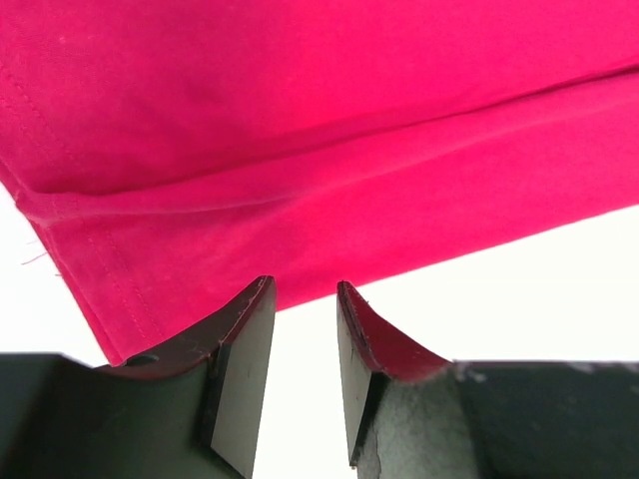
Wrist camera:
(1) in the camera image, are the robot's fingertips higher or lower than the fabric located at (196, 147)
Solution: In the camera image, the robot's fingertips appear lower than the fabric located at (196, 147).
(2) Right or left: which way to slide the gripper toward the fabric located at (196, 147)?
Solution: Going by the photo, left.
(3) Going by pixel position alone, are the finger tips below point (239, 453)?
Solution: No.
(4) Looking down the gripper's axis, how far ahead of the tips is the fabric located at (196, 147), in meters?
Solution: 0.057 m.
